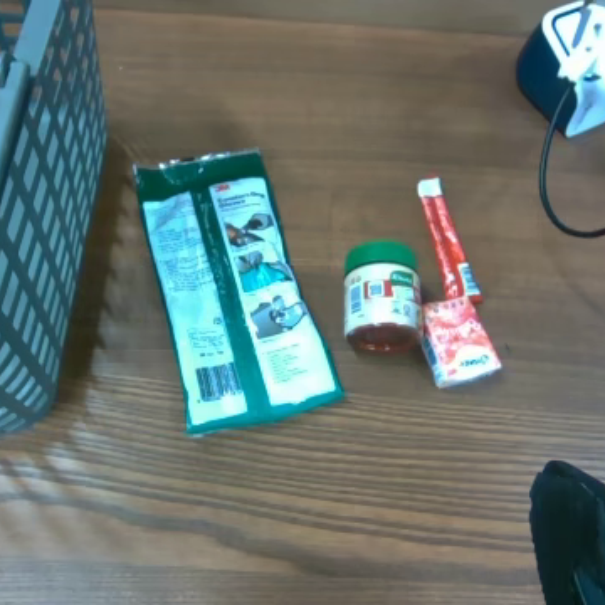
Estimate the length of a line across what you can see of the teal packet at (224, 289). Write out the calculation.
Physical size ≈ 12.3 cm
Opposite edges: (165, 302), (293, 275)
Size in the image = √((293 - 165)² + (302 - 275)²) = 131 px
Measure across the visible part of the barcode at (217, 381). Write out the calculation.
Physical size ≈ 3.5 cm
Opposite edges: (198, 386), (238, 377)
Size in the image = √((238 - 198)² + (386 - 377)²) = 41 px
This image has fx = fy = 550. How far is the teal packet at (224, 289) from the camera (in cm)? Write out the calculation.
Distance = focal length × physical size / size in the image = 550 × 12.3 / 131 = 51.6 cm
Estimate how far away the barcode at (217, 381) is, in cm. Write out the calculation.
Distance = focal length × physical size / size in the image = 550 × 3.5 / 41 = 47.0 cm
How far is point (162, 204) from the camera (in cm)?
56.2
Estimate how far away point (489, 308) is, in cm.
53.2
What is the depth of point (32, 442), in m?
0.462
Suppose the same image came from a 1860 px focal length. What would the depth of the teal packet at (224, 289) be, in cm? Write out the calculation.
Distance = focal length × physical size / size in the image = 1860 × 12.3 / 131 = 174.6 cm
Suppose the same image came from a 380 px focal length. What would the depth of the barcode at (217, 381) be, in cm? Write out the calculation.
Distance = focal length × physical size / size in the image = 380 × 3.5 / 41 = 32.4 cm
